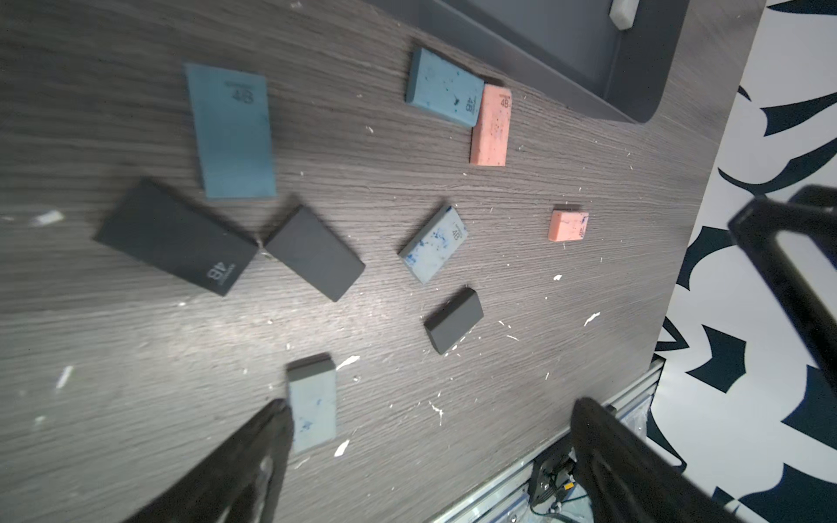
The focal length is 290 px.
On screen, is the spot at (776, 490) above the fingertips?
No.
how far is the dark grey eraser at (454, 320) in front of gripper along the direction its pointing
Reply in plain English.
About 10.4 centimetres along the axis.
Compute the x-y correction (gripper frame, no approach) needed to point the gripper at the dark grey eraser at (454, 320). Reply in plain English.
Shift 2.1 centimetres to the right and 4.8 centimetres down.
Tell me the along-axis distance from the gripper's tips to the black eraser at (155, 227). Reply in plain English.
It's 3.7 centimetres.
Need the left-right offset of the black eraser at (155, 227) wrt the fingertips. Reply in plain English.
Around 10.0 centimetres to the left.
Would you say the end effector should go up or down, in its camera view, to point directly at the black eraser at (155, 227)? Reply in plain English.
Needs to go up.
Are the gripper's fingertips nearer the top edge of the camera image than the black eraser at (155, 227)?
No.
